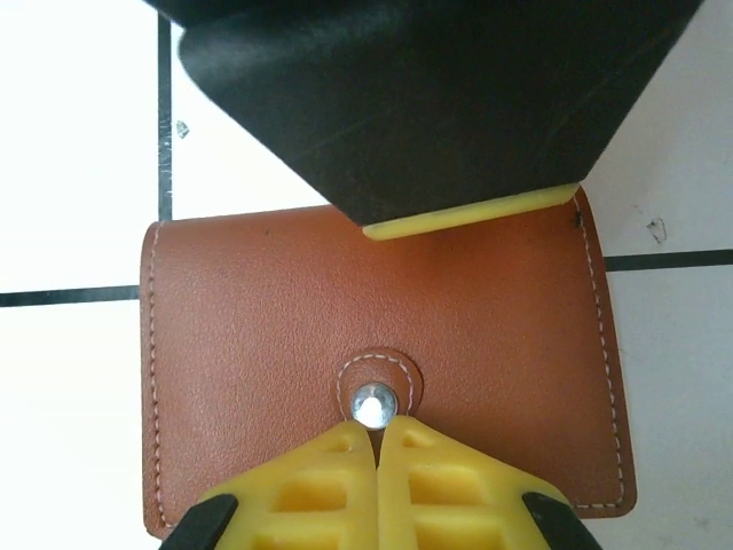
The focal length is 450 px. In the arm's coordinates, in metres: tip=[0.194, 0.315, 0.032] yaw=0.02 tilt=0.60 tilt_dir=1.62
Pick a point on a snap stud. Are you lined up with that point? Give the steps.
Snap stud: pixel (375, 403)
Going straight down, the gripper lands at: (377, 426)
Offset right in the picture: about 0.000 m
Offset up in the picture: about 0.008 m
Picture right, in the arm's axes = (cos(yaw), sin(yaw)) = (cos(0.02), sin(0.02)) = (1.000, 0.020)
Picture up, in the arm's axes = (-sin(yaw), cos(yaw)) = (-0.020, 1.000)
Move = offset right * picture right + offset up * picture up = 0.000 * (1.000, 0.020) + 0.008 * (-0.020, 1.000) = (0.000, 0.008) m
New position = tip + move = (0.194, 0.315) + (0.000, 0.008) = (0.194, 0.323) m
Length of the move = sqrt(0.000^2 + 0.008^2) = 0.008 m
Lined up (within 0.02 m)? 0.008 < 0.02, so yes
